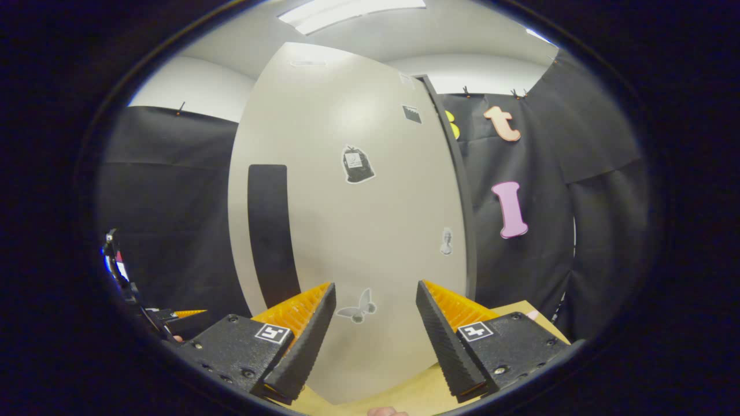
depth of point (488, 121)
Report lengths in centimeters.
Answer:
79 centimeters
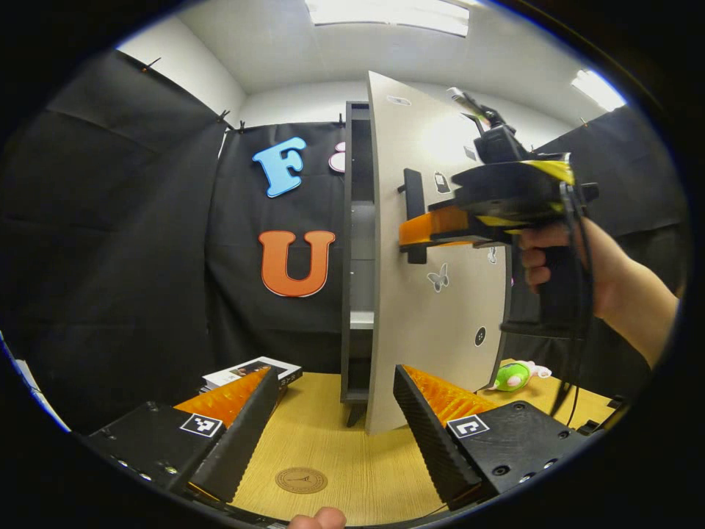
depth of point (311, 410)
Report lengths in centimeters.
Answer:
54 centimeters
